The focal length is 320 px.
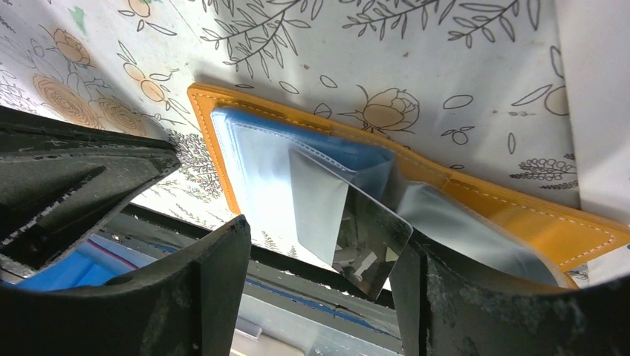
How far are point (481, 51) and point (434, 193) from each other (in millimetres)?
50

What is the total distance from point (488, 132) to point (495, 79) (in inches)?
0.72

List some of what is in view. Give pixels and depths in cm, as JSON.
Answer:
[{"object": "glossy dark card", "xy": [356, 222], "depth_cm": 12.2}, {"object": "wallet", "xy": [520, 215], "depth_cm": 11.3}]

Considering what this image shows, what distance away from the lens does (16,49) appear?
157mm

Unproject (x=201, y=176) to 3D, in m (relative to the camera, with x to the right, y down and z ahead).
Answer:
(-0.069, -0.003, 0.190)

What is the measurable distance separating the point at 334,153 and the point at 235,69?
1.82 inches

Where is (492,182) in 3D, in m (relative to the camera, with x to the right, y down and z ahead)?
(0.060, 0.000, 0.111)

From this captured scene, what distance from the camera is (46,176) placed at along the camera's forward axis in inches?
5.30

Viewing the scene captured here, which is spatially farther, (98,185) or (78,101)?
(78,101)

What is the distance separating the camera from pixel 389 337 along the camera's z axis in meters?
0.303

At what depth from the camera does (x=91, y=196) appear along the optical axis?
15.3 centimetres

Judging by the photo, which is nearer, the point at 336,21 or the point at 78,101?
the point at 336,21

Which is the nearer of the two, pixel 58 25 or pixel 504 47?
pixel 504 47

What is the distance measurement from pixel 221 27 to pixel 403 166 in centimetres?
7.7

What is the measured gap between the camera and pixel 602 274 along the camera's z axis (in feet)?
0.409

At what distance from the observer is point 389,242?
11.5cm

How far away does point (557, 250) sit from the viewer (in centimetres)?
11.8

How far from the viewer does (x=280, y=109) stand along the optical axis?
0.120 m
